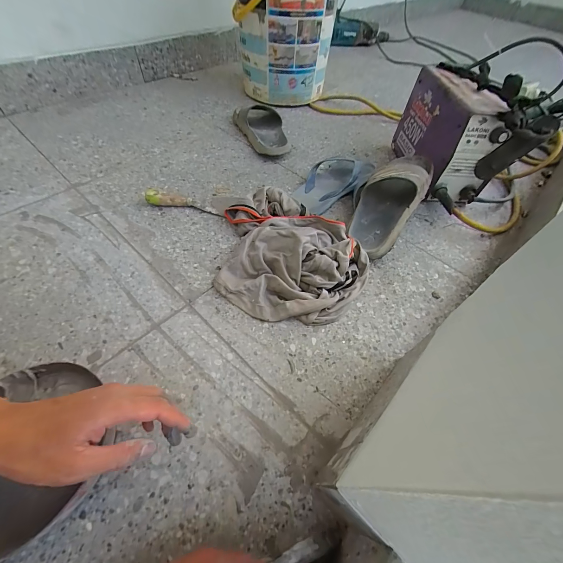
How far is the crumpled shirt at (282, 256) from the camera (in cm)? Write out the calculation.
Endpoints: (214, 277), (367, 277)
Real size ≈ 27.0 cm
Apparent size = 367 - 214 = 153 px
Focal length ≈ 270 px
Depth = focal length × real size / apparent size = 270 × 27.0 / 153 = 47.6 cm
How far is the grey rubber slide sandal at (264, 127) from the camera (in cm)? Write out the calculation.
Endpoints: (244, 106), (281, 156)
Real size ≈ 16.5 cm
Apparent size = √((281 - 244)² + (156 - 106)²) = 62 px
Depth = focal length × real size / apparent size = 270 × 16.5 / 62 = 71.9 cm
